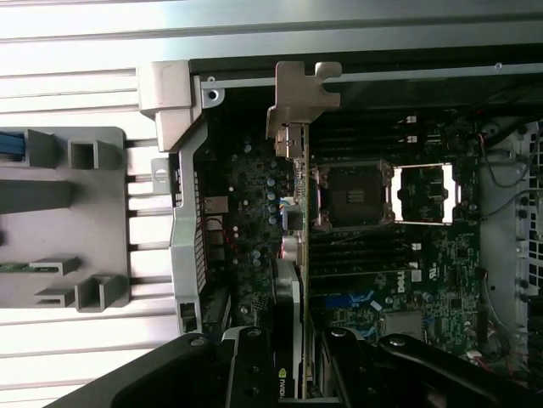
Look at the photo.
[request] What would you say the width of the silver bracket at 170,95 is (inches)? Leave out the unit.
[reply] 1.6
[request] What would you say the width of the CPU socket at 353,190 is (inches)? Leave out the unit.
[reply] 3.2
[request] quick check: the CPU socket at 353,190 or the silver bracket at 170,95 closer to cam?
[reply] silver bracket
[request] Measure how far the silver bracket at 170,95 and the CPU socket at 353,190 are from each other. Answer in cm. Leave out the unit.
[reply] 22.5
